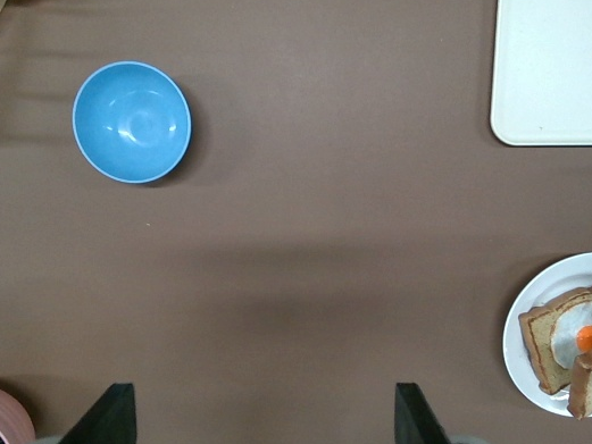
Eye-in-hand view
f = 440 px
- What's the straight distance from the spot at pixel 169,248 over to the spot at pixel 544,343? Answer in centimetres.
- 49 cm or so.
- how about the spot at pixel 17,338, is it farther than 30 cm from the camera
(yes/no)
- yes
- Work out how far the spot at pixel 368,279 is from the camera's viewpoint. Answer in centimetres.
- I'd estimate 58 cm.
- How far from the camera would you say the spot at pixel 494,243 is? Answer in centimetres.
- Close to 57 cm.
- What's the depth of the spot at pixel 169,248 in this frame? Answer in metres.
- 0.57 m or so.
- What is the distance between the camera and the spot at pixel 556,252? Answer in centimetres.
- Around 57 cm.
